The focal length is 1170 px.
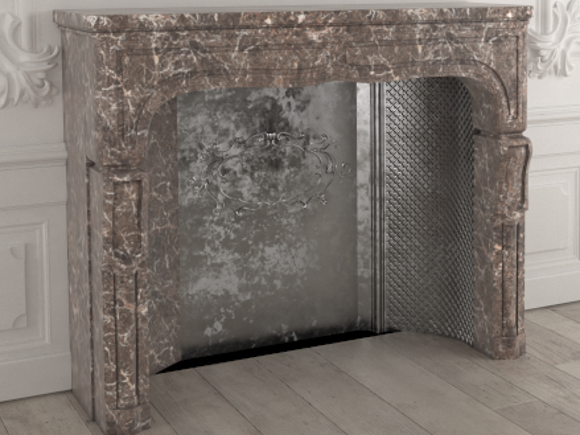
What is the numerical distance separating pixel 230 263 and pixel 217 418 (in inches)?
27.9

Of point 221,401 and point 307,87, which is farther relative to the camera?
point 307,87

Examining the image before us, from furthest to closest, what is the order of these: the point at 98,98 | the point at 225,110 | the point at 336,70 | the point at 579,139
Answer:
1. the point at 579,139
2. the point at 225,110
3. the point at 336,70
4. the point at 98,98

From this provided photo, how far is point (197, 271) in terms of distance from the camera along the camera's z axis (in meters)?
4.26

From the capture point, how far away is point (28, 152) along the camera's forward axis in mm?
3812

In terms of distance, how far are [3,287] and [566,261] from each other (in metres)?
2.19

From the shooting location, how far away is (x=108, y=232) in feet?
11.5

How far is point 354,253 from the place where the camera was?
448 cm

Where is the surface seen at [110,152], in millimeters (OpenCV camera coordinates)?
(-513, -191, 3465)

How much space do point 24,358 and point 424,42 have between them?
163 centimetres

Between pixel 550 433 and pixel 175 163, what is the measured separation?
1.56m

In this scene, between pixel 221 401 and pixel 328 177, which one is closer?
pixel 221 401

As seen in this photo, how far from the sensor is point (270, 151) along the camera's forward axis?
427cm

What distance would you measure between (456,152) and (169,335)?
119 centimetres

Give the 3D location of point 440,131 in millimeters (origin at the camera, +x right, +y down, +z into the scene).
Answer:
(550, -311, 4266)

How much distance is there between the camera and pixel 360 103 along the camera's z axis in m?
4.37

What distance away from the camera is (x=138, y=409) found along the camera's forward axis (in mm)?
3657

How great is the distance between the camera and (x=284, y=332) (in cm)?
443

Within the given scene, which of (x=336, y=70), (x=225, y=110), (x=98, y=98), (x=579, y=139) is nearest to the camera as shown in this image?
(x=98, y=98)

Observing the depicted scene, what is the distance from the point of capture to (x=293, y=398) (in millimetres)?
3880

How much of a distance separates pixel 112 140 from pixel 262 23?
1.84 feet

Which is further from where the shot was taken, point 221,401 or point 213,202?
point 213,202

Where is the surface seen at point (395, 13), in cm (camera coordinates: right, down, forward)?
(33, -65, 371)
